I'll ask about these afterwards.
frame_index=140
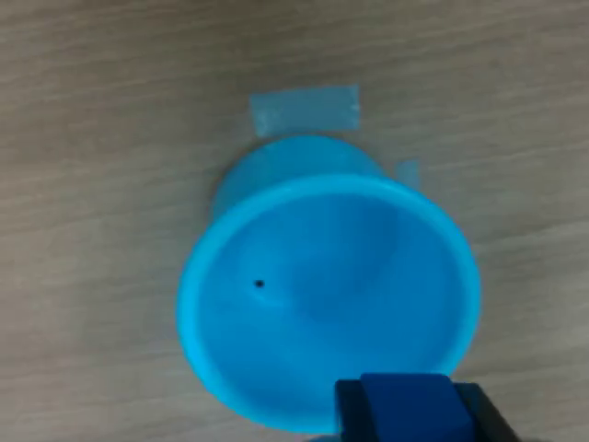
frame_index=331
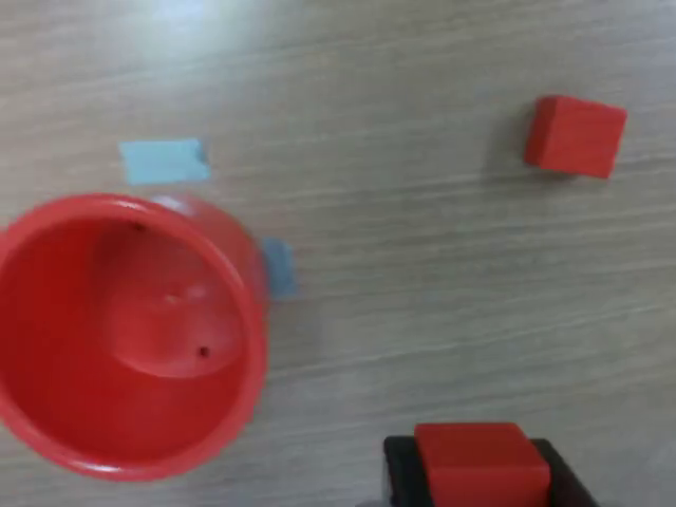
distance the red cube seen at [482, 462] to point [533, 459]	11 mm
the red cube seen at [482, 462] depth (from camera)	135 mm
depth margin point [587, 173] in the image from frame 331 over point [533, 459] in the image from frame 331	98 mm
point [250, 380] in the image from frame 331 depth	207 mm
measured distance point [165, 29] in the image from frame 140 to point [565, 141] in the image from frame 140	174 mm
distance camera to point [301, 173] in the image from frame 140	171 mm
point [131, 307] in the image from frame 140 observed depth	262 mm
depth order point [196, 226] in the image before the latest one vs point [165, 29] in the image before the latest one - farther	point [196, 226] in the image before the latest one
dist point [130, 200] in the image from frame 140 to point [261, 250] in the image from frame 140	60 mm
